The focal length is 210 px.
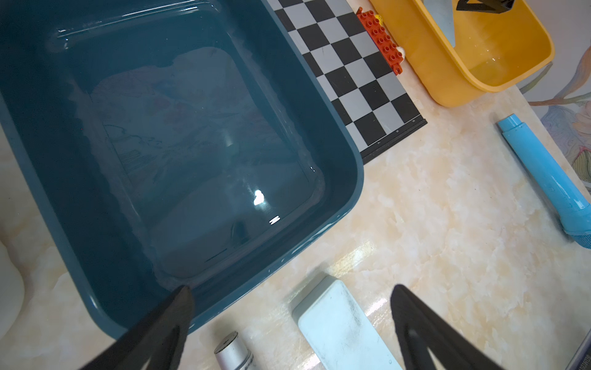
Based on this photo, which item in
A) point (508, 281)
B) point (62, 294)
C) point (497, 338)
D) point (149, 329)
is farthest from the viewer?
point (508, 281)

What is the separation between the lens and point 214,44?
0.914ft

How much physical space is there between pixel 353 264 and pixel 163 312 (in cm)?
22.7

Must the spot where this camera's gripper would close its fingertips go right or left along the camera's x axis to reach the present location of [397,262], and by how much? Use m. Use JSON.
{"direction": "right", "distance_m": 0.138}

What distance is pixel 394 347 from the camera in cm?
24.8

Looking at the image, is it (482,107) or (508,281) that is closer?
(508,281)

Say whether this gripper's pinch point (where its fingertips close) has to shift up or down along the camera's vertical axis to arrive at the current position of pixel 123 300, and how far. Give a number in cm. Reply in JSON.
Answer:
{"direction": "down", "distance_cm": 3.6}

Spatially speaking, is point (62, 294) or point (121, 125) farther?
point (121, 125)

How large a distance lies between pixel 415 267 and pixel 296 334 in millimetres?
175

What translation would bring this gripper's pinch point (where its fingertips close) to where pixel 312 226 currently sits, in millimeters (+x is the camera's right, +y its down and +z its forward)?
(19, -9, 102)

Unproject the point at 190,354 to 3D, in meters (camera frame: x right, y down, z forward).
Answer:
(-0.099, 0.158, 0.201)

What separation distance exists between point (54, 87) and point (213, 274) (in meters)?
0.250

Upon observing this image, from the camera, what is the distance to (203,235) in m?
0.224

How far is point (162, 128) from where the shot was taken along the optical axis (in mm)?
240

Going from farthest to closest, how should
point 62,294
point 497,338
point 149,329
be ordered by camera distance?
point 497,338 → point 62,294 → point 149,329

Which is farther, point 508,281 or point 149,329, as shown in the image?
point 508,281

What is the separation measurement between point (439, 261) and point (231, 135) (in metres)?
0.323

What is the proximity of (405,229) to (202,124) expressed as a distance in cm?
29.7

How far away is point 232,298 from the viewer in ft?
0.518

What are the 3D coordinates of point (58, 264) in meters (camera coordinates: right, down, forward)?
(-0.221, 0.075, 0.195)

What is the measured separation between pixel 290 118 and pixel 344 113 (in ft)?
0.229

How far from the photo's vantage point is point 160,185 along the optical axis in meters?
0.226

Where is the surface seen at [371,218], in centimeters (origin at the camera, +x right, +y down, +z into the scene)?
(10.7, 4.8, 28.0)

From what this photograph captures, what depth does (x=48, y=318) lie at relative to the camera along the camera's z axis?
7.26 inches

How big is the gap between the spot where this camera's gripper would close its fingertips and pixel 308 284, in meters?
0.161

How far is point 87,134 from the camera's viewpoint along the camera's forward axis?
8.64 inches

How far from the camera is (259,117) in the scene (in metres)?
0.269
